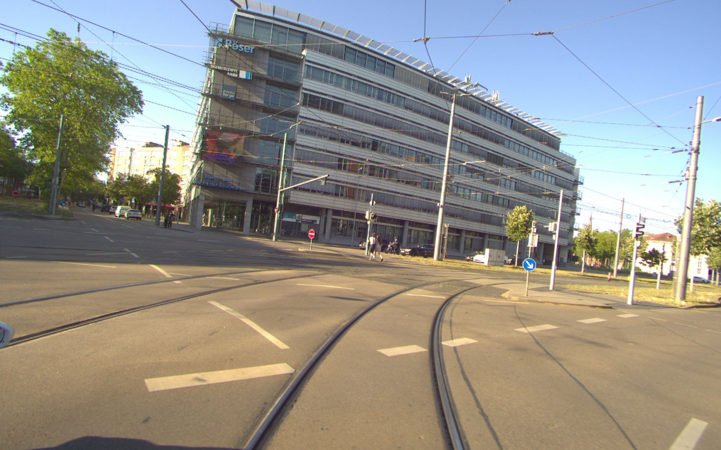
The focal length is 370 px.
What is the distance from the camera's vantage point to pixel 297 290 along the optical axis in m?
9.06

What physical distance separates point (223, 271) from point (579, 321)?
974 centimetres

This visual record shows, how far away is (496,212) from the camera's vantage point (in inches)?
2480

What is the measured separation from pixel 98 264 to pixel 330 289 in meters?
6.07

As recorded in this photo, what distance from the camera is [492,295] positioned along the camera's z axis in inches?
495

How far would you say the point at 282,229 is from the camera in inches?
1802

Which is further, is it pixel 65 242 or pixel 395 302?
pixel 65 242

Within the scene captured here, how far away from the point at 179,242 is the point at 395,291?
50.8 feet

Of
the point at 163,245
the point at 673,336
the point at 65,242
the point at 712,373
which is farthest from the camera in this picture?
the point at 163,245

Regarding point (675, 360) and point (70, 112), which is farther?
point (70, 112)

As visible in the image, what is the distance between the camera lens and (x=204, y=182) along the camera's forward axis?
4204 centimetres

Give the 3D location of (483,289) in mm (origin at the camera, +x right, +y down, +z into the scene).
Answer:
(4703, 2020, 14324)

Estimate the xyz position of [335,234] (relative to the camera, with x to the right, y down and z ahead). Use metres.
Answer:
(-3.42, -0.11, 47.65)

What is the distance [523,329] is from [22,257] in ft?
40.0

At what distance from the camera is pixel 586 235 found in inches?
1642

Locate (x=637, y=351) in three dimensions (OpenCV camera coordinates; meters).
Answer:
(4.91, 2.00, 6.61)

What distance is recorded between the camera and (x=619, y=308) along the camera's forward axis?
12867 mm

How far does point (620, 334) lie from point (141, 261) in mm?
12935

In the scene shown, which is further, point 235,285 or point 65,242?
point 65,242

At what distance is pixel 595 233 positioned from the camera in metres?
42.1

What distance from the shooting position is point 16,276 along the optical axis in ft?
23.4

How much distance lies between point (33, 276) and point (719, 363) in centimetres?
1283

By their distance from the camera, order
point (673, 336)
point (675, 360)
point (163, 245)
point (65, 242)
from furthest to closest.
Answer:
point (163, 245), point (65, 242), point (673, 336), point (675, 360)
